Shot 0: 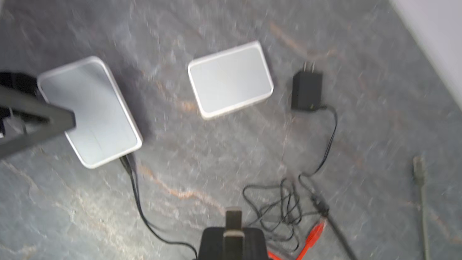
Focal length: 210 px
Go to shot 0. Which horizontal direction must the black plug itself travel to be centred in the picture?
left
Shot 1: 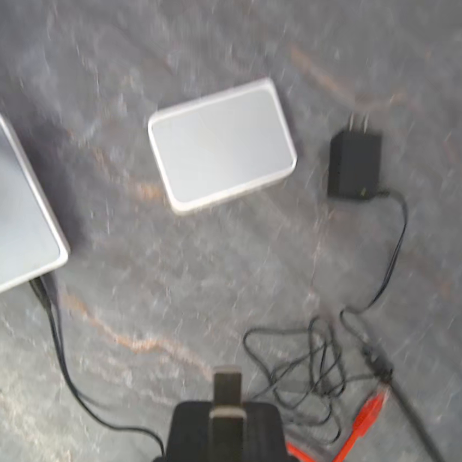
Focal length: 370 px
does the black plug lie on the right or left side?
right
